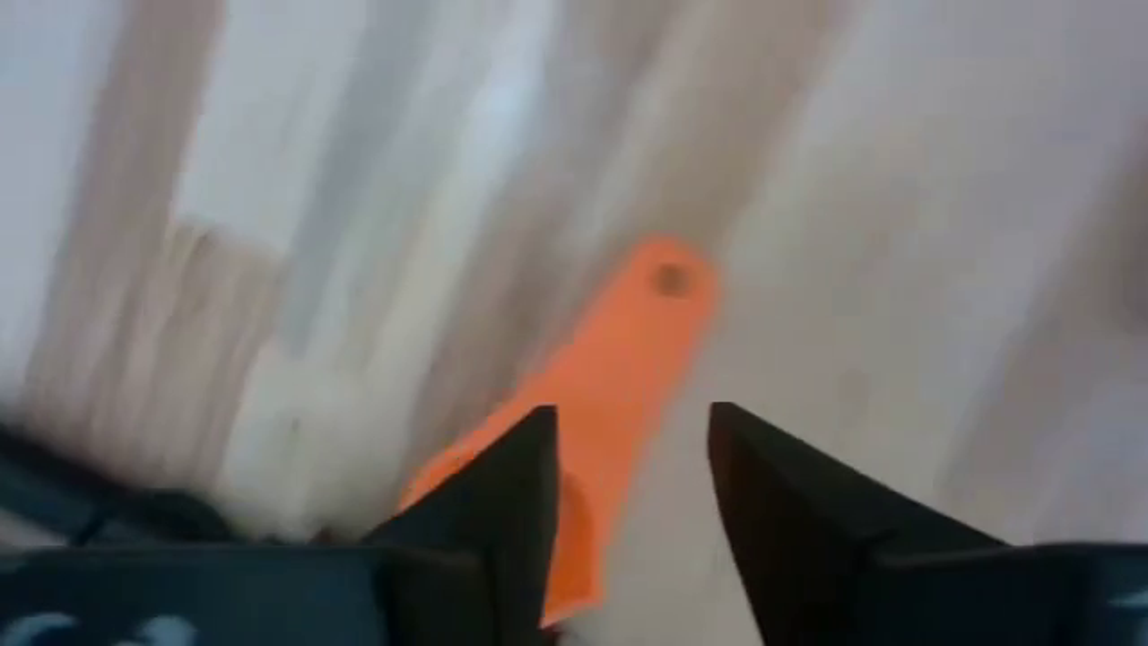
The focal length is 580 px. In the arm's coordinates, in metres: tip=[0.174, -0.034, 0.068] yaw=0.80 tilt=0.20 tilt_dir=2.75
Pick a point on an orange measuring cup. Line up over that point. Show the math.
Orange measuring cup: pixel (601, 404)
Where the gripper would land: (630, 360)
Error right in the picture ≈ -0.008 m
Error up in the picture ≈ -0.012 m
Picture right, in the arm's axes = (cos(yaw), sin(yaw)) = (cos(0.80), sin(0.80)) = (0.697, 0.717)
Picture up, in the arm's axes = (-sin(yaw), cos(yaw)) = (-0.717, 0.697)
Move = error right × picture right + error up × picture up = -0.008 × (0.697, 0.717) + (-0.012) × (-0.717, 0.697) = (0.003, -0.014) m
Goal = tip + move = (0.174, -0.034) + (0.003, -0.014) = (0.177, -0.048) m
Distance to move = √(0.003² + (-0.014)²) = 0.014 m
Lined up before the move (within 0.02 m)? 0.014 < 0.02, so yes
